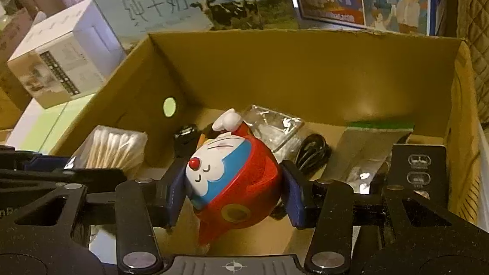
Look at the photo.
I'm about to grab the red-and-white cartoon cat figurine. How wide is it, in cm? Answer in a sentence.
The width of the red-and-white cartoon cat figurine is 3.7 centimeters.
